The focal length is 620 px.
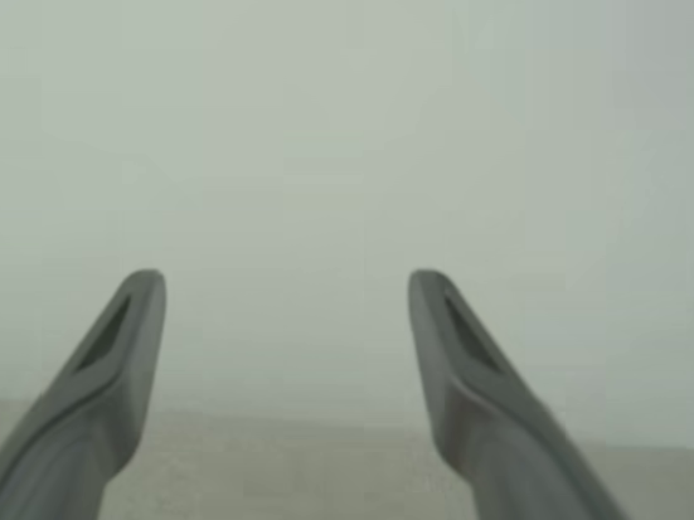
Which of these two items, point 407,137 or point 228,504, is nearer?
point 228,504

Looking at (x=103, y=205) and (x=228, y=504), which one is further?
(x=103, y=205)

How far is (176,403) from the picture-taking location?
0.714 meters

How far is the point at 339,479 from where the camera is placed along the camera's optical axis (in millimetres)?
422

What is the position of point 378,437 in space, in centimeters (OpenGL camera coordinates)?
(2.3, -13.7, -48.2)

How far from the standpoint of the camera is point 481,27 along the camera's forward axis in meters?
0.574

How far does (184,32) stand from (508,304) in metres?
0.426

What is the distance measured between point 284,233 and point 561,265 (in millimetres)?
279

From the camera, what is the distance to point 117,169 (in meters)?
0.642

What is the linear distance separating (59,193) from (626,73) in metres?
0.581

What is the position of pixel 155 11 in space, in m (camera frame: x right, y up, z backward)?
(-0.190, 0.248, -0.592)

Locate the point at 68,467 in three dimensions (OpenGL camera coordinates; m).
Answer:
(-0.032, -0.024, -0.069)

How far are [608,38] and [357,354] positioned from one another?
15.28 inches

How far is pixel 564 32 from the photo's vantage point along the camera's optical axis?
570mm

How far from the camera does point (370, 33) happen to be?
58.3 cm

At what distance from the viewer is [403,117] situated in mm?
604

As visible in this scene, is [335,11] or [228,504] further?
[335,11]

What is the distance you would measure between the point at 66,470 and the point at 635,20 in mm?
617

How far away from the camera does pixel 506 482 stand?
75mm

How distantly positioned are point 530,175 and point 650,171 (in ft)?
0.348

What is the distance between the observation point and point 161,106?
620 mm
